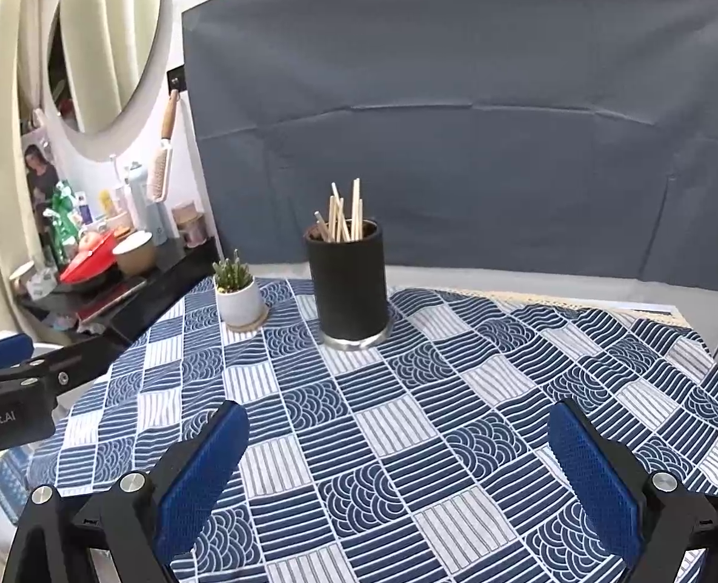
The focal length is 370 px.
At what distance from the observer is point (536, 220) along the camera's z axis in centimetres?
60.1

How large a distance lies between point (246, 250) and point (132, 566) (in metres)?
0.84

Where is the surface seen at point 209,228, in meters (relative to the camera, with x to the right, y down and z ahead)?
(-0.363, -0.152, 0.842)

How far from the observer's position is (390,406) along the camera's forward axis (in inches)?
17.15

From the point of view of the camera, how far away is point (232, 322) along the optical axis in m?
0.60

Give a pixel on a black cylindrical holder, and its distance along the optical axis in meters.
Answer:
[351, 290], 0.502 meters

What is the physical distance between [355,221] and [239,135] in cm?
36.1

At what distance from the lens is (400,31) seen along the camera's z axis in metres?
0.51

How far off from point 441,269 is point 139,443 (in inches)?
23.62

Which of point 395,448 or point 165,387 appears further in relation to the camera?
point 165,387

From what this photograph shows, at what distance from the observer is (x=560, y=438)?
0.10 m

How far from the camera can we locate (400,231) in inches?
27.50

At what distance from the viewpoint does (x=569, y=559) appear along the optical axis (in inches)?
8.91

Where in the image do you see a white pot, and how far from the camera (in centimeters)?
(239,296), 57.9 centimeters

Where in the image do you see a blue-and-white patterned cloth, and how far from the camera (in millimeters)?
(425, 411), 419 millimeters

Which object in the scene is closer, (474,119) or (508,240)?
(474,119)

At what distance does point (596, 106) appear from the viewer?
18.24 inches

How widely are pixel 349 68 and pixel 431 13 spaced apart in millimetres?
173

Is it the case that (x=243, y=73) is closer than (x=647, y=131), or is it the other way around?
(x=647, y=131)

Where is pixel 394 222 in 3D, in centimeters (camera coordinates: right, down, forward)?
(6.6, -13.1, 69.3)
